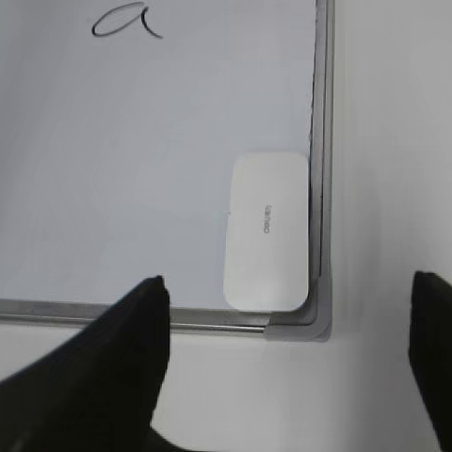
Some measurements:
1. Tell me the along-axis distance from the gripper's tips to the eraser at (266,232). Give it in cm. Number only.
20.0
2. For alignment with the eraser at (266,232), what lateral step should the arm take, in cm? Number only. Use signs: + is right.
-1.2
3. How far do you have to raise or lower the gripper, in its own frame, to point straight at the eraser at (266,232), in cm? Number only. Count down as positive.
8.1
